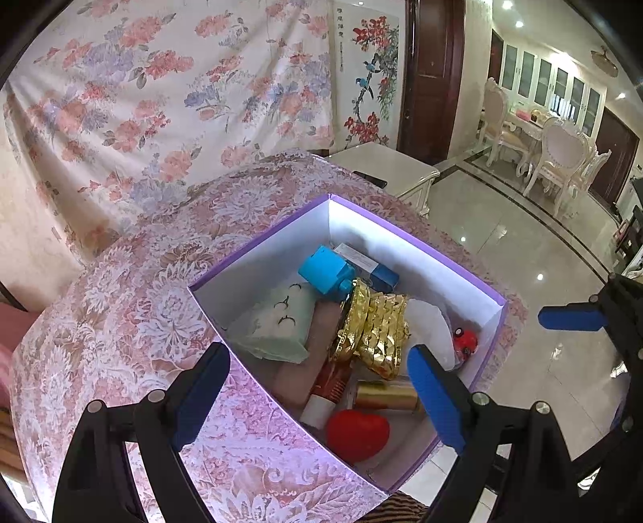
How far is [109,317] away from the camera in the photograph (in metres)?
0.38

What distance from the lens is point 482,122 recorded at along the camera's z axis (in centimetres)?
234.1

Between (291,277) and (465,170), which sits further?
(465,170)

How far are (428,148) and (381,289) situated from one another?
2155 millimetres

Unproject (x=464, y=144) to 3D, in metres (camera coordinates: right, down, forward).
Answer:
(1.847, -1.654, 2.353)

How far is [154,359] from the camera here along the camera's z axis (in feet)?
1.08

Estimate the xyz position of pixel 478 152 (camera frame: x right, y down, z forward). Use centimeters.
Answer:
(217.9, -168.2, 250.3)

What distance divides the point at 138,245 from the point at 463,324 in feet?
2.33

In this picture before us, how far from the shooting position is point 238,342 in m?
0.29

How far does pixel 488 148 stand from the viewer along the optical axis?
8.112 feet

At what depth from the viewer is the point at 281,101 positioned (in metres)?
0.81

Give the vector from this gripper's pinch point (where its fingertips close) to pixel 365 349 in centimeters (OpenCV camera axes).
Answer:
(5.2, 4.3, 12.2)

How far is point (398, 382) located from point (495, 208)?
2.27 metres

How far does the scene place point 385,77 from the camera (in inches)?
41.95

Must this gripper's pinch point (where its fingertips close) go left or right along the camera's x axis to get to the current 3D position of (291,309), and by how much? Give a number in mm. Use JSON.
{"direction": "left", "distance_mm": 31}

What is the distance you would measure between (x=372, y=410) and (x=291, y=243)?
259 millimetres

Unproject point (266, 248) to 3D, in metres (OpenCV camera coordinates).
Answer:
(-0.069, -0.040, 0.333)

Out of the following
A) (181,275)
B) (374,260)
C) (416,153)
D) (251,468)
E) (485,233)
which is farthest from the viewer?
(416,153)

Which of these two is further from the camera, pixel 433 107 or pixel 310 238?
pixel 433 107

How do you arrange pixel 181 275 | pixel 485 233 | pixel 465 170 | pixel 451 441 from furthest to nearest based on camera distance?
pixel 465 170, pixel 485 233, pixel 181 275, pixel 451 441

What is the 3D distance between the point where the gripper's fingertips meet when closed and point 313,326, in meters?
0.19

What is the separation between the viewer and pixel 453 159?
2.29m

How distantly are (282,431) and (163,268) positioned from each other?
1.307 ft

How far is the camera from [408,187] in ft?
3.38

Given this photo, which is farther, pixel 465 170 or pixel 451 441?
pixel 465 170

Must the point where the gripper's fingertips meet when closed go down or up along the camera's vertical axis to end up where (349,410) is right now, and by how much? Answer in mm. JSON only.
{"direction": "down", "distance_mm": 114}

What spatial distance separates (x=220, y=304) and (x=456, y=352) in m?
0.32
